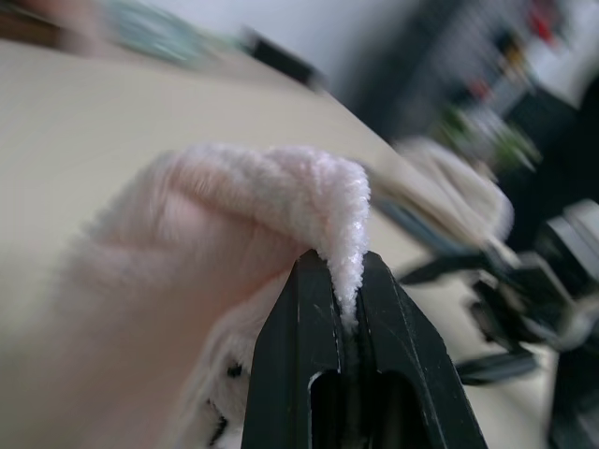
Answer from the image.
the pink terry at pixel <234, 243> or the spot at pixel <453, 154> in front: The pink terry at pixel <234, 243>
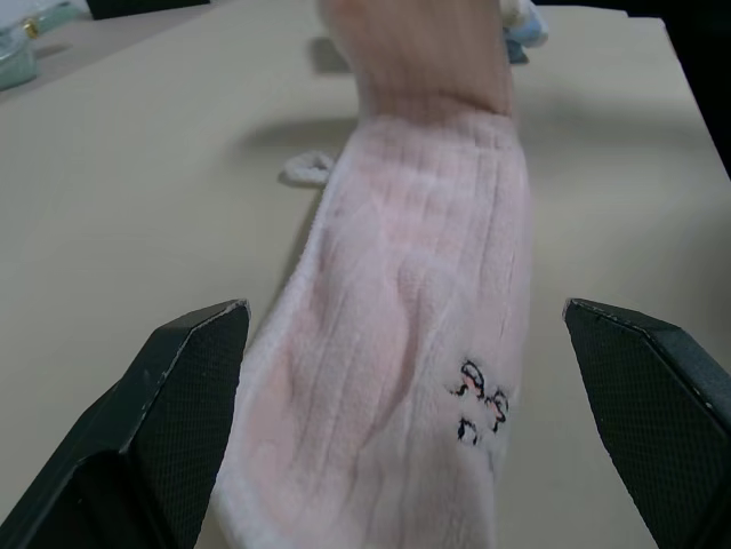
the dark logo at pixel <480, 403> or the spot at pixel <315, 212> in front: The dark logo at pixel <480, 403>
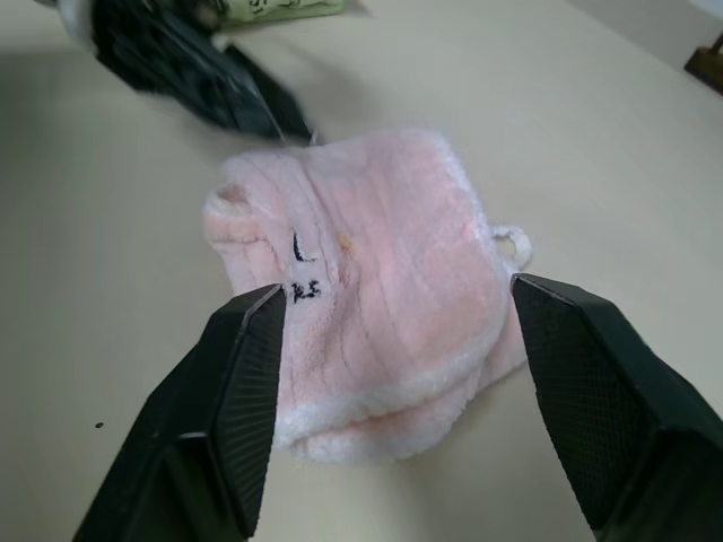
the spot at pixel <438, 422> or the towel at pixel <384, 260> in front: The spot at pixel <438, 422>
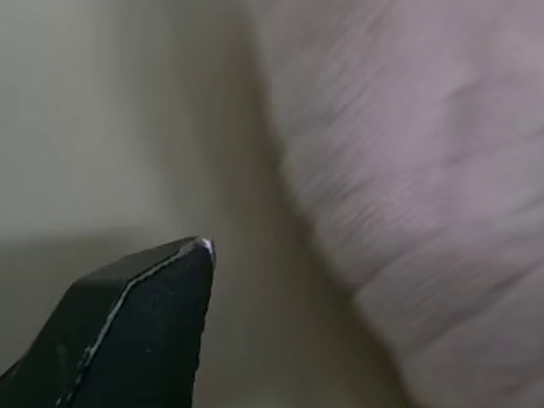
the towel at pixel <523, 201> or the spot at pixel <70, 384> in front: The spot at pixel <70, 384>
